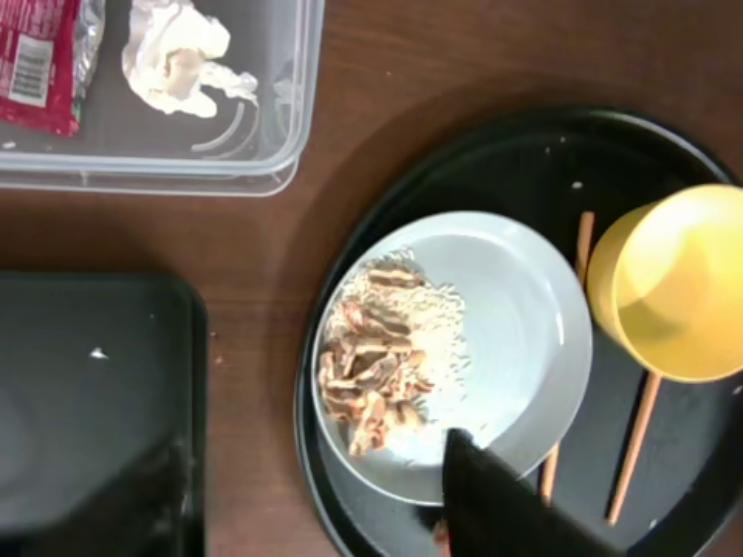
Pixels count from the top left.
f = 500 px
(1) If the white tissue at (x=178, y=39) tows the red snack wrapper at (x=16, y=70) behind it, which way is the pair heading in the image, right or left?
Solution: Right.
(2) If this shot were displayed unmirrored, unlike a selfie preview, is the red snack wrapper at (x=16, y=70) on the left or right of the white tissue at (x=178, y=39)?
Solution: Left.
